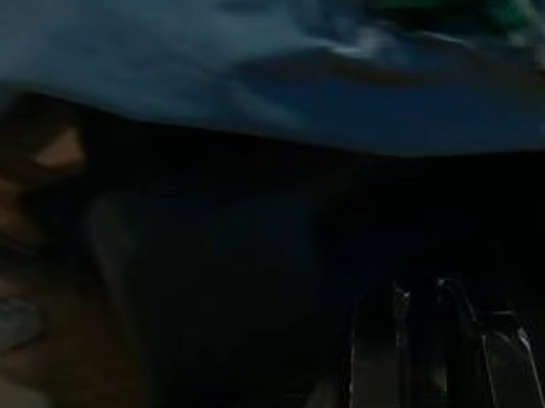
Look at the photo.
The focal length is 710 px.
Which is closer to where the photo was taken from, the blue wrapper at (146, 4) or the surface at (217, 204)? The blue wrapper at (146, 4) is closer to the camera.
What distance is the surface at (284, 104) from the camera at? About 0.104 m.
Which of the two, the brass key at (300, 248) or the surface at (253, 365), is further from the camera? I don't see any brass key in this image.
